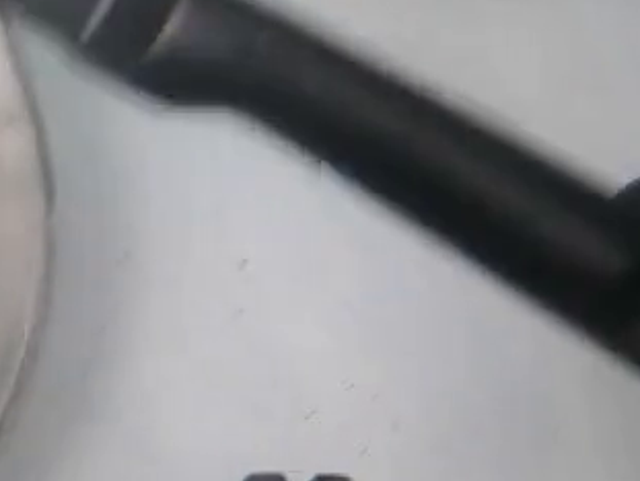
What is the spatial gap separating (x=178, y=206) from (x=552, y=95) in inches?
9.86

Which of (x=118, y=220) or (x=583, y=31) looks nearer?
(x=118, y=220)

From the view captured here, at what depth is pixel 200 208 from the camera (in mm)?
300

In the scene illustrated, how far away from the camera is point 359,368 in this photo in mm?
322

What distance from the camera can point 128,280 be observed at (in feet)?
0.89

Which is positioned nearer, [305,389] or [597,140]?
[305,389]

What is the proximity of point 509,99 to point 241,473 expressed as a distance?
0.24 metres

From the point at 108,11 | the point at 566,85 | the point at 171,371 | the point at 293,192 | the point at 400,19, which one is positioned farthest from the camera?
the point at 566,85

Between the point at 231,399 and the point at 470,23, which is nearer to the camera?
the point at 231,399

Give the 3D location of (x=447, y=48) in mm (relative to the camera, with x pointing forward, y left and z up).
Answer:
(435, -54, 81)

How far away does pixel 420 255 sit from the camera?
36.6cm

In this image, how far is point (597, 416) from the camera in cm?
40.9

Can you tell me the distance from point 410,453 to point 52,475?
12.8cm

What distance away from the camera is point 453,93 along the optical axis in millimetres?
423

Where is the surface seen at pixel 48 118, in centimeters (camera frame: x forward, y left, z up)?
(27.3, 7.3, 3.3)

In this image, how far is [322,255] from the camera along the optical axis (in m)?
0.33

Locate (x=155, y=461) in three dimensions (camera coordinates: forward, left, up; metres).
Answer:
(0.257, 0.042, -0.057)

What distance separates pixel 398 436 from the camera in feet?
1.06

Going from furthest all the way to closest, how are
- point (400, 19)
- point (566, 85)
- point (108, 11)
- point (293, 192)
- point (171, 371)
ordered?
point (566, 85) > point (400, 19) > point (293, 192) > point (171, 371) > point (108, 11)

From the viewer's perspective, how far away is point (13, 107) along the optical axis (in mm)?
252

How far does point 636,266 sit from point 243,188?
196mm

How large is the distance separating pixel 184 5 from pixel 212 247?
0.16m

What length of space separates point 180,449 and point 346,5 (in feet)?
0.66
